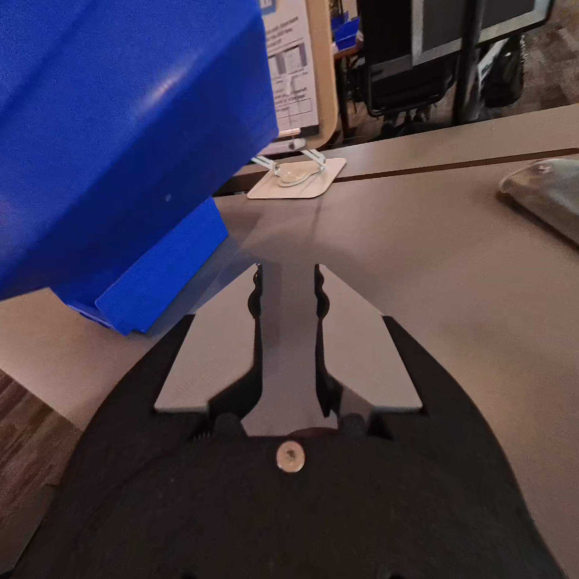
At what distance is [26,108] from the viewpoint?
130 mm

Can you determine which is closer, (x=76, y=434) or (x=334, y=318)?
(x=334, y=318)

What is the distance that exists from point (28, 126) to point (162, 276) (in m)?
0.307

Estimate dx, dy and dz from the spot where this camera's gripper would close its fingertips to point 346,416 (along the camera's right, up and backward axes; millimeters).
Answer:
(14, -46, 93)

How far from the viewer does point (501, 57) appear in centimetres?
147.9

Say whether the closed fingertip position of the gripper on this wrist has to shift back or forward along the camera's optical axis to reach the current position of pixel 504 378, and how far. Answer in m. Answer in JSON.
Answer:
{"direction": "forward", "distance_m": 0.066}

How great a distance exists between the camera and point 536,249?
0.285 metres

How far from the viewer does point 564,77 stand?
193.1 cm

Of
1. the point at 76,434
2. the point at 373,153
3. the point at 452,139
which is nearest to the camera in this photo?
the point at 452,139

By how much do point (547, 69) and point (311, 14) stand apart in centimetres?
322.5

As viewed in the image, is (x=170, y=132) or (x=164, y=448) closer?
(x=164, y=448)

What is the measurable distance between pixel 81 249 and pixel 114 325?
8.21 inches

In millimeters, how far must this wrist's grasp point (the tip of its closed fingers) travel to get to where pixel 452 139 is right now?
560

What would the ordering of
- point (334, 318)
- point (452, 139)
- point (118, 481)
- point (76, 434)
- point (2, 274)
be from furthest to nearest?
point (76, 434) > point (452, 139) > point (2, 274) > point (334, 318) > point (118, 481)

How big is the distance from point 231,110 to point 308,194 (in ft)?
1.235

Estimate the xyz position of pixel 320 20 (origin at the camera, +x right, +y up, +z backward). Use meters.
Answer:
(0.040, 0.350, -0.316)

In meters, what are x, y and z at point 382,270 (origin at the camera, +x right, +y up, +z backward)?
(0.130, 0.026, -0.341)

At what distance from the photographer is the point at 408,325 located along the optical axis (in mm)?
278

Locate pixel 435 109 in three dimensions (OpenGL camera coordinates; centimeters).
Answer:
(133.7, 164.7, -222.8)

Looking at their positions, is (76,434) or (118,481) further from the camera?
(76,434)

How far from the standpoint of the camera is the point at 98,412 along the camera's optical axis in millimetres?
61

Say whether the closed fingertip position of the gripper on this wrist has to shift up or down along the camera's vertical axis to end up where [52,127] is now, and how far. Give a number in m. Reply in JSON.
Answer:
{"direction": "up", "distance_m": 0.075}

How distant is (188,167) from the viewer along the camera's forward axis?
0.206 m

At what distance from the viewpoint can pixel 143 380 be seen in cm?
6.9

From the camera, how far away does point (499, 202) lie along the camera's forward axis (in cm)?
35.0

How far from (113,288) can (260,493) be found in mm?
404

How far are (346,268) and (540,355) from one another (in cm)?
22.1
